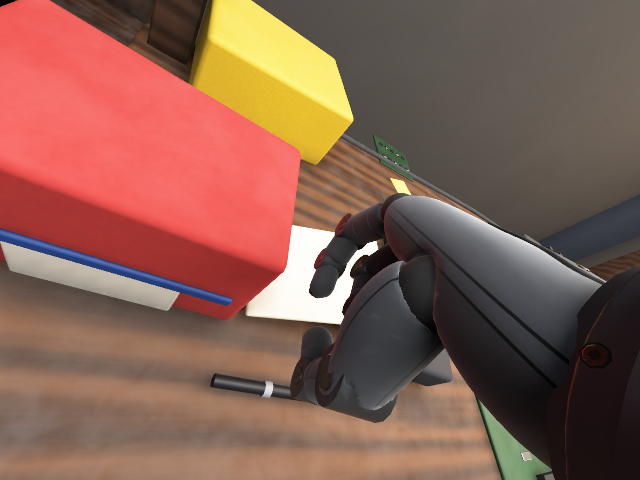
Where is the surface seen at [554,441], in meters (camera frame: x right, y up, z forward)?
(0.040, -0.035, 0.049)

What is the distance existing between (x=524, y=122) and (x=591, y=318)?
58.33 inches

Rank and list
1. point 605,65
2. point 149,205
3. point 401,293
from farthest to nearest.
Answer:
point 605,65, point 149,205, point 401,293

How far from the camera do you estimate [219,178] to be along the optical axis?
22.5 centimetres

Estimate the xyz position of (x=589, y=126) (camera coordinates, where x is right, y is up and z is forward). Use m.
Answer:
(1.152, 0.485, 1.221)

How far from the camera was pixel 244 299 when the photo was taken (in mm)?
257

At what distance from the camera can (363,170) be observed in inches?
26.15

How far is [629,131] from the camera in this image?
125.2 cm

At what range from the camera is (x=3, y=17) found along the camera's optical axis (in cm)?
18.7

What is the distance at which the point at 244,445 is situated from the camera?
0.256 metres

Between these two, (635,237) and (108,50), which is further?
(635,237)

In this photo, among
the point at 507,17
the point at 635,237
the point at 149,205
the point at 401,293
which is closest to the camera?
the point at 401,293

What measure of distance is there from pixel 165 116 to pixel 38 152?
89 millimetres

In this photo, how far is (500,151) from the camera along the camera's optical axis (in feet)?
4.284

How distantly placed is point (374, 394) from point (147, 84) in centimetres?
27.3

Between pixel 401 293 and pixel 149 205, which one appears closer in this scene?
pixel 401 293

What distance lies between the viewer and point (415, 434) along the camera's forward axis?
0.370 m

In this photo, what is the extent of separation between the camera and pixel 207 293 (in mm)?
244

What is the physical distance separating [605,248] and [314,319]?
2503 millimetres

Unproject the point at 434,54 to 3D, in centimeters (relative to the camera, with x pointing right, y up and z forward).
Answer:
(38.4, 62.2, 95.7)

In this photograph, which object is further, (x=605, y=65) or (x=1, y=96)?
(x=605, y=65)

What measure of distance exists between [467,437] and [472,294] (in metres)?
0.489

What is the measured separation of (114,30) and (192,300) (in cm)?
77.7
